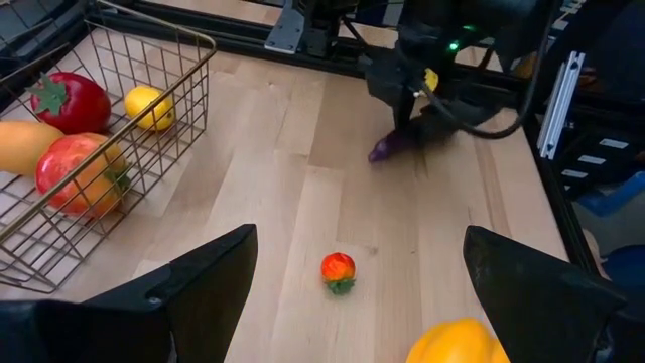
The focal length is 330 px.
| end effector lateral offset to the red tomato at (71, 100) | 28.7 centimetres to the left |
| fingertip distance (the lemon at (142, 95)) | 37.6 centimetres |
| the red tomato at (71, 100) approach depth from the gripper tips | 26.3 centimetres |
